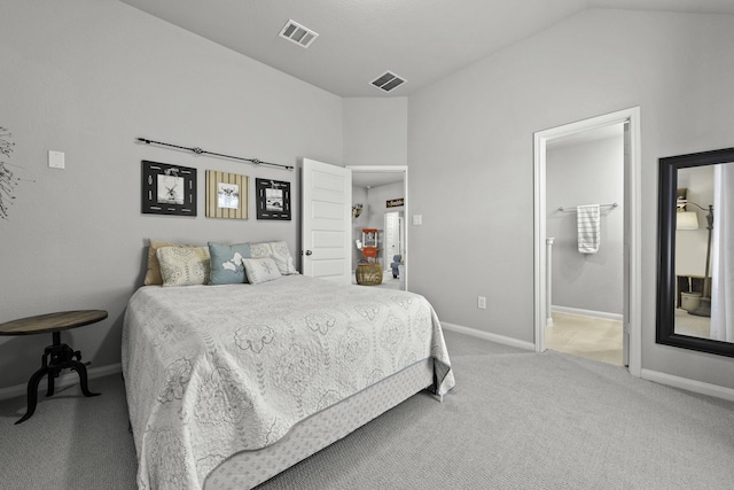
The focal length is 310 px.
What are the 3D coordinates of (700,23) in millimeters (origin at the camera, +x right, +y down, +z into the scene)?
(2376, -1579, 2178)

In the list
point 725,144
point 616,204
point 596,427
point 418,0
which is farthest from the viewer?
point 616,204

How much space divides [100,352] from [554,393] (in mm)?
3527

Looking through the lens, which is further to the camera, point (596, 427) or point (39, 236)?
point (39, 236)

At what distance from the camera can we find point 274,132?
11.8 ft

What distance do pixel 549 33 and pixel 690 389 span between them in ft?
10.4

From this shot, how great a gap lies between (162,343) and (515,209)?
317cm

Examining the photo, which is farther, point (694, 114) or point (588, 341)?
point (588, 341)

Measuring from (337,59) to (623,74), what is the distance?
8.75ft

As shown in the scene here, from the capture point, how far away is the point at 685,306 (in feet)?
7.35

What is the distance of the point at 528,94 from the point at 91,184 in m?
4.02

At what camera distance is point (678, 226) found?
2.26 meters

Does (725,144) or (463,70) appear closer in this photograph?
(725,144)

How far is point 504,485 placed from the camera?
1325mm

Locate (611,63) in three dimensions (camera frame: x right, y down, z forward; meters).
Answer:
(2.05, -1.52, 2.56)

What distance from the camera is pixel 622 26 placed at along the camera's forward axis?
8.21 feet

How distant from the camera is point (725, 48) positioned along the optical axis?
2100 mm

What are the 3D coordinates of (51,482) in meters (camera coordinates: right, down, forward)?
(-1.39, 1.05, 1.35)

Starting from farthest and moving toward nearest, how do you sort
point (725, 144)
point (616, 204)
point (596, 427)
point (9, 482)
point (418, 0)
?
point (616, 204) → point (418, 0) → point (725, 144) → point (596, 427) → point (9, 482)

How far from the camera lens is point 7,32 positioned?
215 centimetres

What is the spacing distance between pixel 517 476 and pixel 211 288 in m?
2.24

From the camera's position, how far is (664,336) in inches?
90.6

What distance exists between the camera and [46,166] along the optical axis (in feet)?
7.45
